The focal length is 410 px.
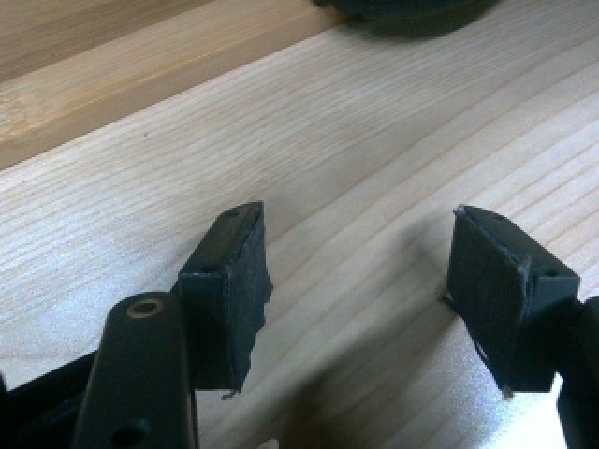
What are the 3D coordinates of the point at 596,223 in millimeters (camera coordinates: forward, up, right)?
(111, 0, 85)

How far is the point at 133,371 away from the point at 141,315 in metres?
0.013

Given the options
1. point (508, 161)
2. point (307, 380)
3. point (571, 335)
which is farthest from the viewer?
point (508, 161)

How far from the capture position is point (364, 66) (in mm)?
134

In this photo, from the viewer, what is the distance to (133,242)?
0.373ft

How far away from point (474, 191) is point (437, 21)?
6.8 centimetres

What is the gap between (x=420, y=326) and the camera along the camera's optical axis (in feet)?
0.336

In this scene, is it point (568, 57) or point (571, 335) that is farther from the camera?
point (568, 57)

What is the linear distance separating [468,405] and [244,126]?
0.099 metres

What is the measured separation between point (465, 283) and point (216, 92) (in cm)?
9.5

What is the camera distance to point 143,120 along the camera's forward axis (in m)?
0.128

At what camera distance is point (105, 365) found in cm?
5.6

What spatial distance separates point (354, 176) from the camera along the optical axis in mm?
119

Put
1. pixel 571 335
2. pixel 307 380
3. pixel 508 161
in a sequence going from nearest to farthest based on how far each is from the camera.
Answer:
pixel 571 335, pixel 307 380, pixel 508 161

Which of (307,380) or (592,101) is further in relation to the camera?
(592,101)

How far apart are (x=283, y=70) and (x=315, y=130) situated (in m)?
0.026

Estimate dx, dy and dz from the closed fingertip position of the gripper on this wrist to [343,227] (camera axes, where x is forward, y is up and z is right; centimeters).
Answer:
(0.1, 0.6, -0.4)

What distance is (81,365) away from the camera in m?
0.068

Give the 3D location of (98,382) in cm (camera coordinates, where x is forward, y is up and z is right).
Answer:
(5.4, -2.0, -2.6)

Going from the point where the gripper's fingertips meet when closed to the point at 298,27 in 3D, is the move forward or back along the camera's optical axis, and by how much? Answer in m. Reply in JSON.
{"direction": "forward", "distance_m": 0.021}

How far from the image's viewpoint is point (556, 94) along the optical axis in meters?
0.128

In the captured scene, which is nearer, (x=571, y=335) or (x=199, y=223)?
(x=571, y=335)

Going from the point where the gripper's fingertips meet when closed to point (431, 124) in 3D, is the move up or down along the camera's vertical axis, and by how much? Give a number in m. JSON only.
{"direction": "up", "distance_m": 0.038}

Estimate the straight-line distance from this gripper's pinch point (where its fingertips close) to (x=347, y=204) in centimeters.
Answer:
1.3

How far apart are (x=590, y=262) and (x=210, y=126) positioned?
0.117 meters

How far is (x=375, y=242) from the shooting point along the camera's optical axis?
0.111m

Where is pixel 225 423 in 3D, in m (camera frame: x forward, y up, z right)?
(0.096, -0.047, -0.017)
